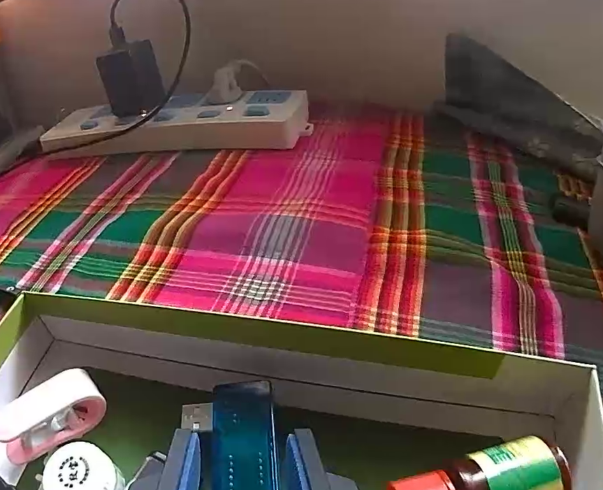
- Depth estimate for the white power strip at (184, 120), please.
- I'd estimate 13.3 inches.
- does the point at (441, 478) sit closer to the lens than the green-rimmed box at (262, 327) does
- Yes.
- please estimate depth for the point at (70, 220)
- Roughly 10.9 inches from the viewpoint.
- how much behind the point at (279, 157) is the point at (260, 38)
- Something like 2.5 inches.
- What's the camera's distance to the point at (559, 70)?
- Maybe 12.4 inches.
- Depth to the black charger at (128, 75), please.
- Somewhere near 13.3 inches.
